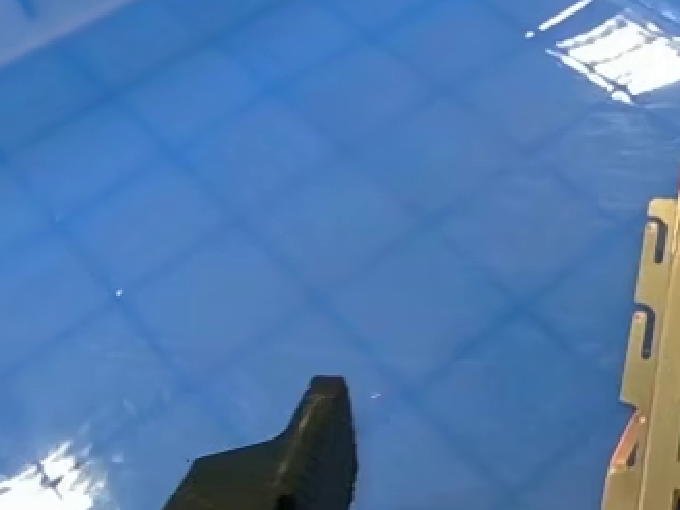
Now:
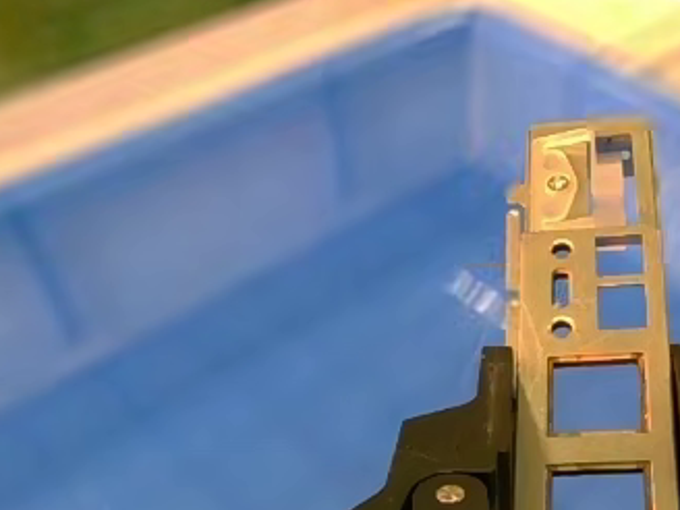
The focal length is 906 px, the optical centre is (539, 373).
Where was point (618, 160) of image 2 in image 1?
moved
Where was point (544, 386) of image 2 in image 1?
moved
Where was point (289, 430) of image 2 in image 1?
[297, 117]
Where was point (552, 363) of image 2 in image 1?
moved
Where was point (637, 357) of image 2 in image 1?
moved
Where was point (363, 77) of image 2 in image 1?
out of view
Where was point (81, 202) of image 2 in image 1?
out of view
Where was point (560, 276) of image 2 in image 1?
moved
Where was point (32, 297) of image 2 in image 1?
out of view
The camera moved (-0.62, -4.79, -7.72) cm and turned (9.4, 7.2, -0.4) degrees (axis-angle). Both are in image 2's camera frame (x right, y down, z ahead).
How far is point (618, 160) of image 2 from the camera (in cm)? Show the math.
Match in image 1: it moved, so can't triangulate
Estimated depth ≈ 18.4 cm
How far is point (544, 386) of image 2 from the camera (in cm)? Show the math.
Match in image 1: it moved, so can't triangulate
Estimated depth ≈ 15.2 cm
